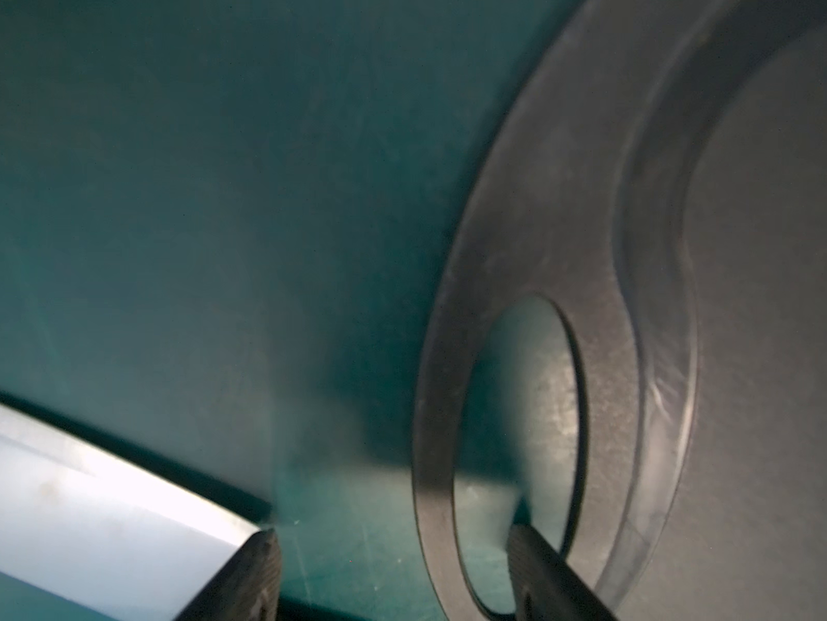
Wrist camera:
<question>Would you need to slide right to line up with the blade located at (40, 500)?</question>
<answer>no</answer>
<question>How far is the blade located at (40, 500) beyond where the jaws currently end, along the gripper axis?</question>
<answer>1.2 centimetres</answer>
